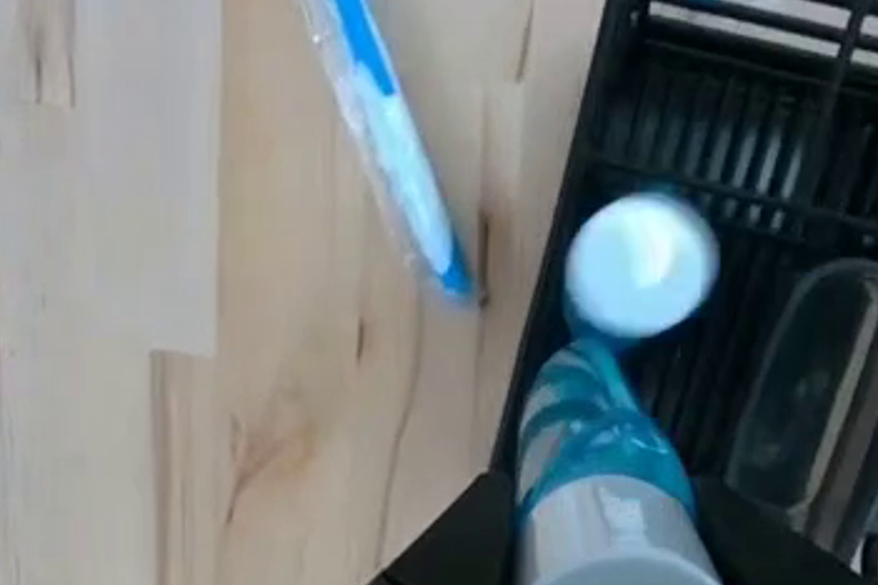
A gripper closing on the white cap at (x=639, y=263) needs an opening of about 2.5cm.
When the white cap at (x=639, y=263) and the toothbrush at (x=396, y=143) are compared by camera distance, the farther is the toothbrush.
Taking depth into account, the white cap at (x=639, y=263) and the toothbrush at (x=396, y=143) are 11.2cm apart.
